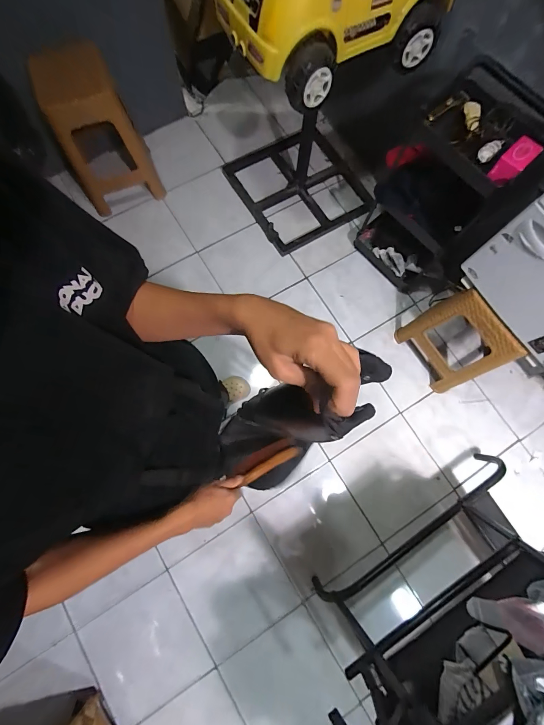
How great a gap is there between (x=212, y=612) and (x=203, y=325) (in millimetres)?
1344

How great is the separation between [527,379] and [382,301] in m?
0.795

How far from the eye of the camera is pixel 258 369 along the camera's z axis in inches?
53.88

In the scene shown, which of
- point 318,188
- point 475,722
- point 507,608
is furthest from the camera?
point 318,188

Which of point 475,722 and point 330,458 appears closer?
point 475,722

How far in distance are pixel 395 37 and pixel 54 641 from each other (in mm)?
2408

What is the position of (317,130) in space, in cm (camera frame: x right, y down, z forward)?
(24.8, -127.4, 168.2)

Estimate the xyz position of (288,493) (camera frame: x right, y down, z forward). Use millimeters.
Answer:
(71, 576, 1265)

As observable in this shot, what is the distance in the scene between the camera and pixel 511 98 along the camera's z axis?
3.032ft

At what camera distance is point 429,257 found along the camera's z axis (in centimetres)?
131.4

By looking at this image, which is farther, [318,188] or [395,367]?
[318,188]

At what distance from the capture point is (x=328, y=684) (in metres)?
1.058

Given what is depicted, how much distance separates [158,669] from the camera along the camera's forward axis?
3.655 ft

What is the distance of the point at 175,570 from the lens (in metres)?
1.170

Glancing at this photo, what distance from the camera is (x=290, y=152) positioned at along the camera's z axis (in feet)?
5.460

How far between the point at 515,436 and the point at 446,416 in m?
0.346

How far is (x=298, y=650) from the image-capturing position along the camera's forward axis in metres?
1.124

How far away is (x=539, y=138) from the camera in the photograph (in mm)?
927

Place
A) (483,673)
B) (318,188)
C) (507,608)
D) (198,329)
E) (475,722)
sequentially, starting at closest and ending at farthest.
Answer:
(198,329) < (475,722) < (483,673) < (507,608) < (318,188)

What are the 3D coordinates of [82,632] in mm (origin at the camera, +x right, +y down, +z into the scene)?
(-735, 1046, 1113)

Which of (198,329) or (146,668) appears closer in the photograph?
(198,329)

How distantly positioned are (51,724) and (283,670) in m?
0.940

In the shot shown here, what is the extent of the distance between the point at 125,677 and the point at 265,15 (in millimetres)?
2227
